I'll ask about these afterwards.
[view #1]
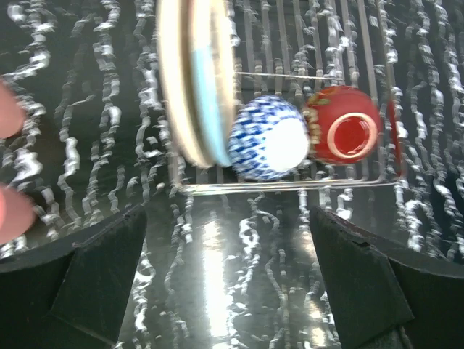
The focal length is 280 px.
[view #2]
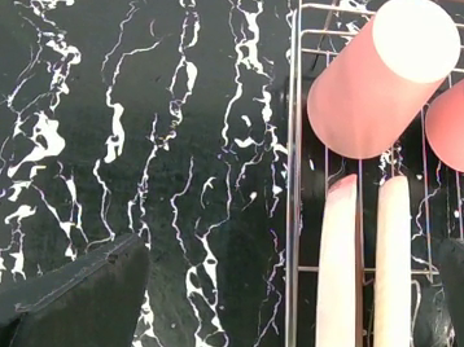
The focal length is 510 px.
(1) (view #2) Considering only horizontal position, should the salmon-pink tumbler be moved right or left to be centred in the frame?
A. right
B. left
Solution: B.
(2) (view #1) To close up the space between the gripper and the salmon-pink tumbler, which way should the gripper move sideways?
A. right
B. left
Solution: B.
